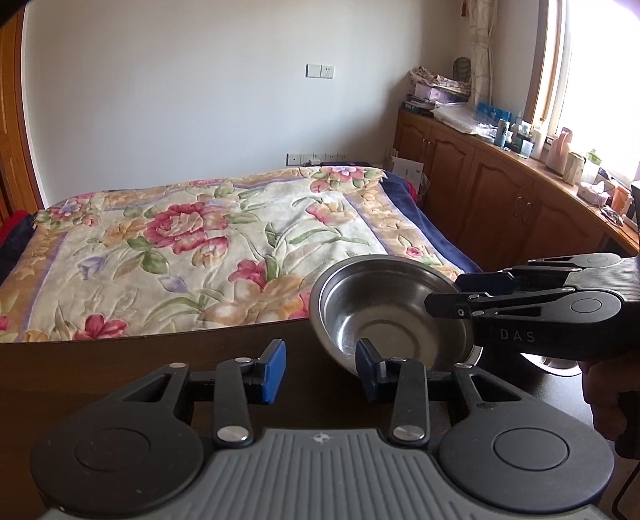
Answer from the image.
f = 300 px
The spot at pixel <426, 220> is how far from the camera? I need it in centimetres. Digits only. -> 102.9
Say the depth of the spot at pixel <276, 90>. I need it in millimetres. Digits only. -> 1503
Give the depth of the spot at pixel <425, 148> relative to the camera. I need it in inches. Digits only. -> 64.1
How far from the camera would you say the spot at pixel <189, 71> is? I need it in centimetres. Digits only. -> 126.0
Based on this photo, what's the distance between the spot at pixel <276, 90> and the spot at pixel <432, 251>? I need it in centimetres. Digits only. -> 137.2
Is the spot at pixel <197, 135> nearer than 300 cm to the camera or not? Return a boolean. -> True
